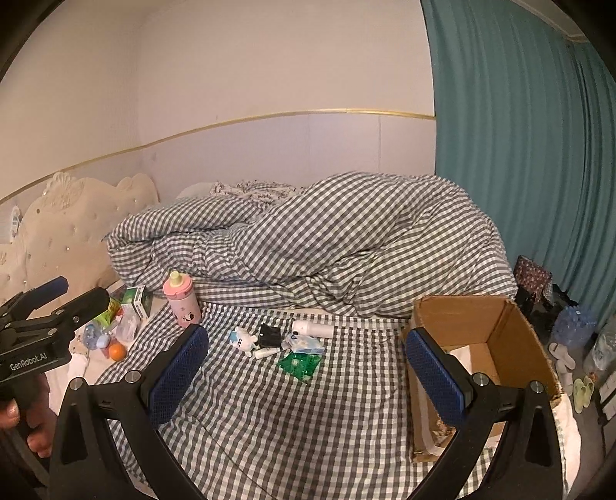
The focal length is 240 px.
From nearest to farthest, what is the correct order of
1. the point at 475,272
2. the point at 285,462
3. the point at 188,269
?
the point at 285,462, the point at 475,272, the point at 188,269

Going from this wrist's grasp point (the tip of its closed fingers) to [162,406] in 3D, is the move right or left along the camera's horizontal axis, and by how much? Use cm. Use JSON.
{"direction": "left", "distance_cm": 5.3}

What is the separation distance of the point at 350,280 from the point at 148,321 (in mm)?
617

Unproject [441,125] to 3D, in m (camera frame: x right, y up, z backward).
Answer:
(0.775, 0.771, -1.061)

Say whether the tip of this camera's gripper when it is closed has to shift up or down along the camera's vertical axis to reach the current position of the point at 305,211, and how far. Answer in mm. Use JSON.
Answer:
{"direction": "up", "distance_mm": 143}

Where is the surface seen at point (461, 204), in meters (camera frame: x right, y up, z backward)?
(0.439, 0.154, -0.563)

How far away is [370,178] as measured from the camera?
1.925ft

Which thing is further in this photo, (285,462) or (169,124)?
(169,124)

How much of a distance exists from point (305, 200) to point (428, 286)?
1.156 feet

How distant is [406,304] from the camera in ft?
1.711

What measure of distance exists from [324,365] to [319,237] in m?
0.286

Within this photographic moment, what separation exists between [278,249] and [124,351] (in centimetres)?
51.5

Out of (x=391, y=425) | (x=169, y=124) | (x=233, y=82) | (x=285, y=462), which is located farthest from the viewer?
(x=169, y=124)

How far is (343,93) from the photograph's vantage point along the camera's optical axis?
1.069 metres

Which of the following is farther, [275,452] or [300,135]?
[300,135]

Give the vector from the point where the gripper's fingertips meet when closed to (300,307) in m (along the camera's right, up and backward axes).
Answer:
(-0.022, -0.100, -0.520)

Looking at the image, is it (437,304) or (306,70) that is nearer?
(437,304)

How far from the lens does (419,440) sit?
0.242 m

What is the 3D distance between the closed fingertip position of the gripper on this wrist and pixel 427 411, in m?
0.263

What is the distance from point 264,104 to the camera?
3.846 feet

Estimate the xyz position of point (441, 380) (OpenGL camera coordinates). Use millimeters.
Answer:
(51, -46, -71)

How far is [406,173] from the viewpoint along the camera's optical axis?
121.3cm

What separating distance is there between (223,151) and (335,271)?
1211 millimetres

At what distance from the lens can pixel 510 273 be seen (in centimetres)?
52.1

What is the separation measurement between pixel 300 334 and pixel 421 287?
0.995ft

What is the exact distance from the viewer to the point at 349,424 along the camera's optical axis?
1.119ft

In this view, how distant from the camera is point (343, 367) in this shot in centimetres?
45.8
